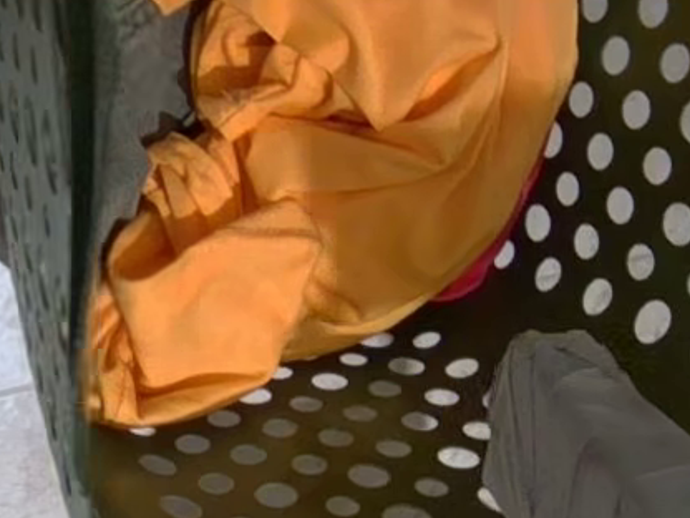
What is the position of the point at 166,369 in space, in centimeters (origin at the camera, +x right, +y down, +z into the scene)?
(-7.1, 4.2, 42.3)

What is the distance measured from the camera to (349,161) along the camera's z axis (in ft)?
1.44

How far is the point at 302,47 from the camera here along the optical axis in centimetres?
41.9

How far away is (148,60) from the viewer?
16.87 inches

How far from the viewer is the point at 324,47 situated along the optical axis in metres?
0.42

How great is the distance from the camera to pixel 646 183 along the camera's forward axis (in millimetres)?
476

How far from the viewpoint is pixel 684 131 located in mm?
458

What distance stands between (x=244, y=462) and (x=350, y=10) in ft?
0.56

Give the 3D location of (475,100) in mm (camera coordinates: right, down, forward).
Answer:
(44, -58, 439)

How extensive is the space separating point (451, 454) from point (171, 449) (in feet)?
0.35

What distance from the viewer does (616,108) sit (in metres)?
0.48

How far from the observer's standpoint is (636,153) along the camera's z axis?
0.48 metres

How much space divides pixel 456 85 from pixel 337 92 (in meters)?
0.04

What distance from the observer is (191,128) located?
1.477ft

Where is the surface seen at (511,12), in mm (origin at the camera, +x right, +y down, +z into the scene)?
(55, -88, 436)
